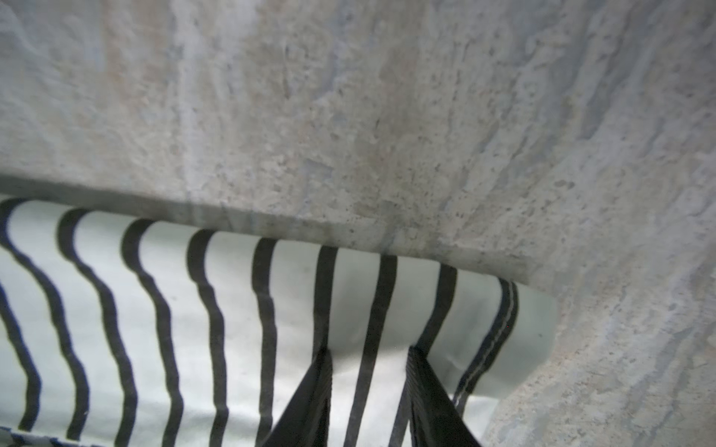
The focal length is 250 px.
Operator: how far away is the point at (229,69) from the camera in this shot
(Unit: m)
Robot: 0.065 meters
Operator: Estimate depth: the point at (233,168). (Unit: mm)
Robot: 73 millimeters
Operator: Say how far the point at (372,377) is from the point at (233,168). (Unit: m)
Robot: 0.083 meters
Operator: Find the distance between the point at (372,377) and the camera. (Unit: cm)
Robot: 9.4 centimeters
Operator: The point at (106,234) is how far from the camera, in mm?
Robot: 76 millimeters
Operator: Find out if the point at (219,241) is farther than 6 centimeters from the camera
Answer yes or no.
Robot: Yes
